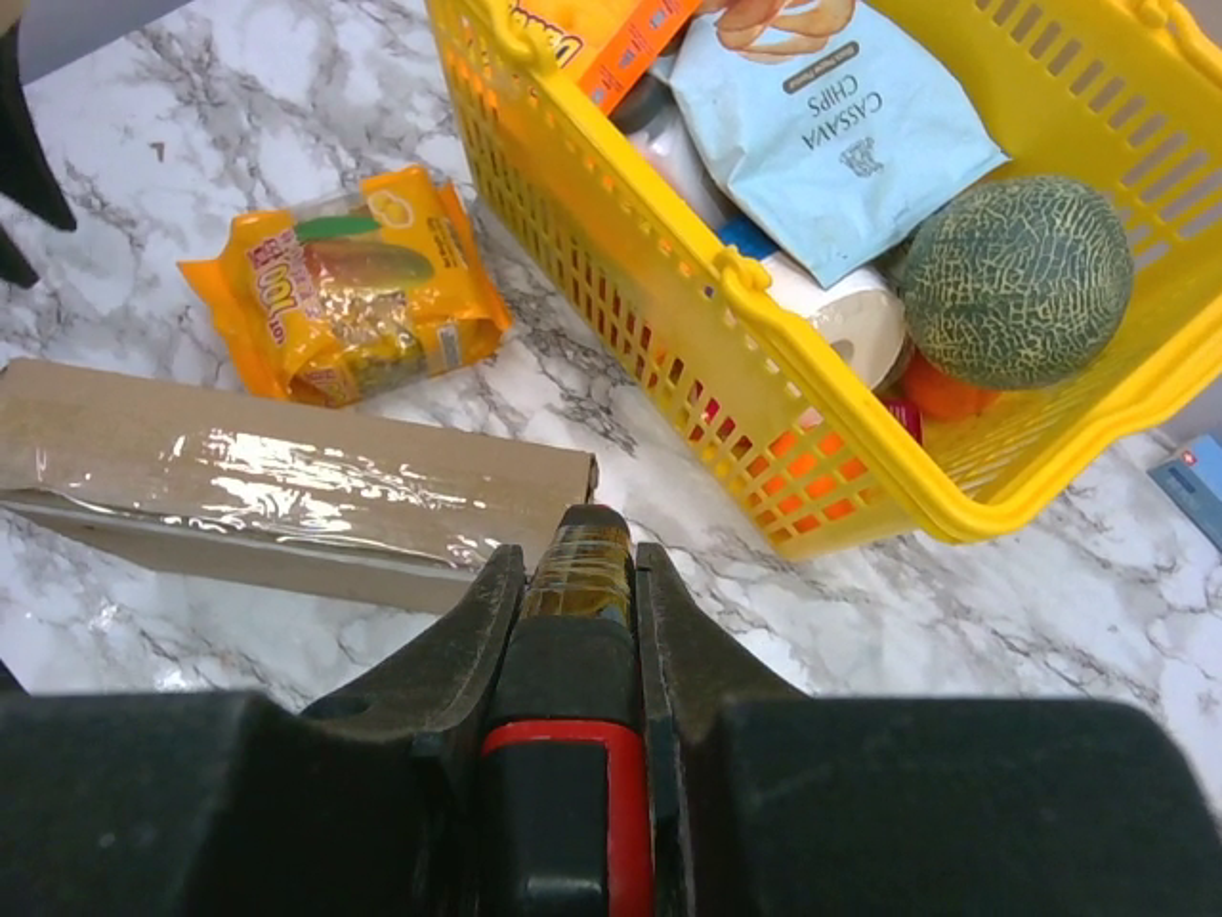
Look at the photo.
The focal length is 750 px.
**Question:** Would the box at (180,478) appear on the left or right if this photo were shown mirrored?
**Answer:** right

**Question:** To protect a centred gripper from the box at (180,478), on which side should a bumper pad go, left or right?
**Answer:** left

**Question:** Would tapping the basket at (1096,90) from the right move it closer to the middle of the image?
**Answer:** yes

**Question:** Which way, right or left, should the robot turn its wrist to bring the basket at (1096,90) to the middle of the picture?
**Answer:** right

